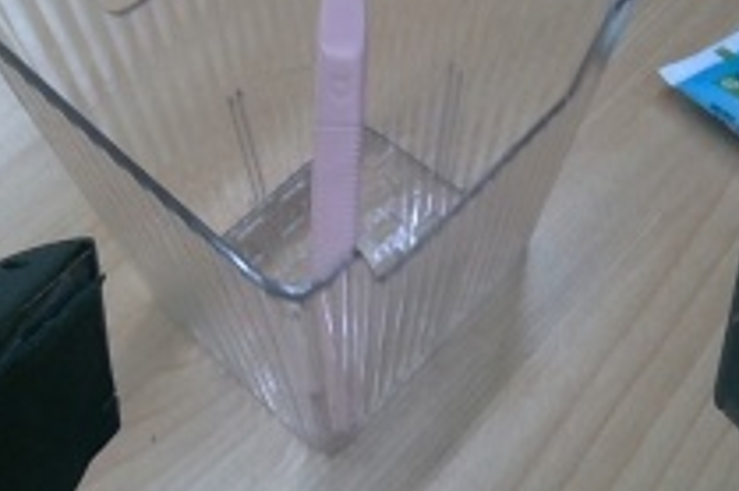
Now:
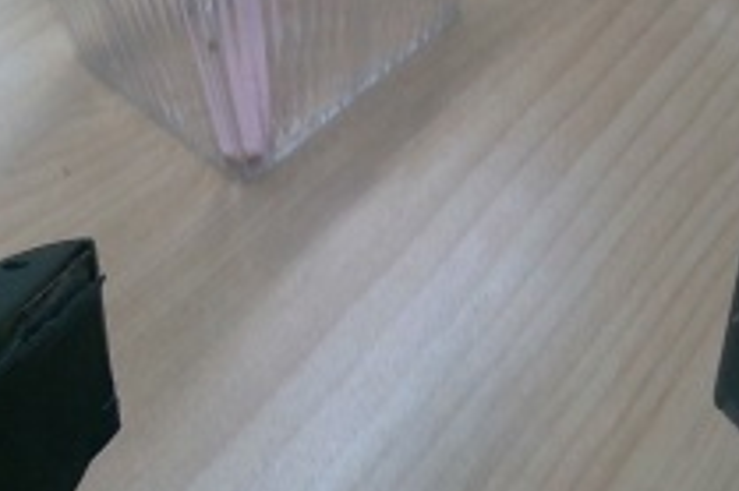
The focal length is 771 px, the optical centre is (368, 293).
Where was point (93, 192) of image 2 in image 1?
[182, 463]
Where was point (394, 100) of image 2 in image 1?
[470, 354]
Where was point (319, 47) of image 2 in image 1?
[409, 343]
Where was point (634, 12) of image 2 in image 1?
[702, 246]
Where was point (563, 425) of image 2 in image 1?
out of view
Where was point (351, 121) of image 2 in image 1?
[430, 380]
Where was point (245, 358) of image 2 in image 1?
out of view
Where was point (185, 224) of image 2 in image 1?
out of view
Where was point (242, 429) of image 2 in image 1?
out of view
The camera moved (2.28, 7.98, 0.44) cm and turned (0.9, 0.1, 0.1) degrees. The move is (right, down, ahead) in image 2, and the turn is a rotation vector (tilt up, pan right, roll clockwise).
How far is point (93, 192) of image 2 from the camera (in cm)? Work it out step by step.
Same point in image 1: (182, 463)
Lens distortion: small
With the camera's turn undone = (182, 463) rotated by (-0.9, -0.1, -0.1) degrees = (180, 476)
Disparity in y = 476 − 192 = 284 px
Pixels from centre = 476 − 293 = 183 px
Depth = (focal length × move down − pixels from centre × move ahead) ÷ disparity = (771 × 7.98 − 183 × 0.44) ÷ 284 = (6152.58 − 80.52) ÷ 284 = 6072.06 ÷ 284 = 21.4 cm
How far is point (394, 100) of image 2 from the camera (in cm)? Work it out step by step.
Same point in image 1: (470, 354)
Lens distortion: small
With the camera's turn undone = (470, 354) rotated by (-0.9, -0.1, -0.1) degrees = (469, 366)
Disparity in y = 366 − 100 = 266 px
Pixels from centre = 366 − 293 = 73 px
Depth = (focal length × move down − pixels from centre × move ahead) ÷ disparity = (771 × 7.98 − 73 × 0.44) ÷ 266 = (6152.58 − 32.12) ÷ 266 = 6120.46 ÷ 266 = 23.0 cm
